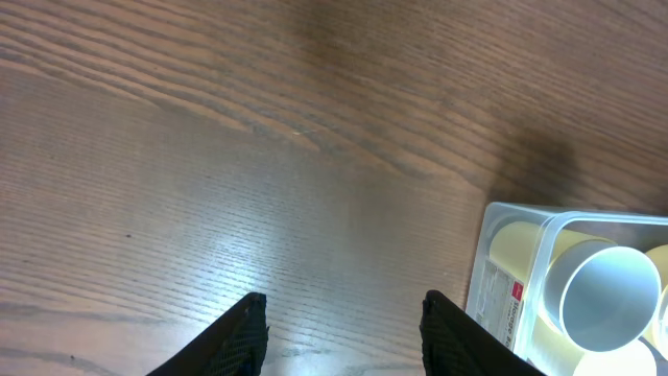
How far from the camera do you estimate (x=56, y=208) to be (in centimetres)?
27.4

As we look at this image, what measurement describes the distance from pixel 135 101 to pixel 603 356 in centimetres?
41.6

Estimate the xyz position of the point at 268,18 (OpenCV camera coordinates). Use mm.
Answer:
(-55, -138, 272)

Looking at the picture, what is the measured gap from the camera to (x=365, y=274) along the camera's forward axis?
0.318 metres

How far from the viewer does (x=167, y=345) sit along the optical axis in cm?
30.4

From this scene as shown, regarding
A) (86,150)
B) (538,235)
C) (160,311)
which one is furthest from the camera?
(160,311)

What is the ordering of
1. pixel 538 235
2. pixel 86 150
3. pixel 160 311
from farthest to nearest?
pixel 160 311 > pixel 86 150 > pixel 538 235

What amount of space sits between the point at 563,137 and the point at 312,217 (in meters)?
0.251

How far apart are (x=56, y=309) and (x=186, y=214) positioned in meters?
0.138

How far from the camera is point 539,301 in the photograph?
0.765 ft

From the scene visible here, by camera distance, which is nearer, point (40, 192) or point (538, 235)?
point (538, 235)

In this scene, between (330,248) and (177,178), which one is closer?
(177,178)

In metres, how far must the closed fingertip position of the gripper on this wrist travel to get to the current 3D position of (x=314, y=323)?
0.243

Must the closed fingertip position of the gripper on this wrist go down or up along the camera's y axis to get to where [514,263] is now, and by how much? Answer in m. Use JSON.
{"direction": "down", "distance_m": 0.023}

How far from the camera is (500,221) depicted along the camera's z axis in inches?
11.73

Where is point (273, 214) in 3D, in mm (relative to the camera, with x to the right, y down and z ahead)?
(-55, 23, 298)

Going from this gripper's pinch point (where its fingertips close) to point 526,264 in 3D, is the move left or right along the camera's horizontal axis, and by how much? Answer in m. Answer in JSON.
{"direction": "right", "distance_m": 0.134}

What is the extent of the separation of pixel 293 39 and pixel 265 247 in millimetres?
178

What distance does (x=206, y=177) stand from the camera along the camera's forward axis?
286 millimetres

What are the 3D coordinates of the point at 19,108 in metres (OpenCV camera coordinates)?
(-0.246, -0.062, 0.260)

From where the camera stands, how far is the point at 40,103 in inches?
10.29

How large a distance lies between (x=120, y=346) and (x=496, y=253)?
1.115ft

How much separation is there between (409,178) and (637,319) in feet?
0.619

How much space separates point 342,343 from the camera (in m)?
0.326

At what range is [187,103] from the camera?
275 mm

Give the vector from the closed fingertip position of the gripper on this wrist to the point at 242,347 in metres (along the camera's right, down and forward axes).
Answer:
(-0.020, 0.001, -0.020)
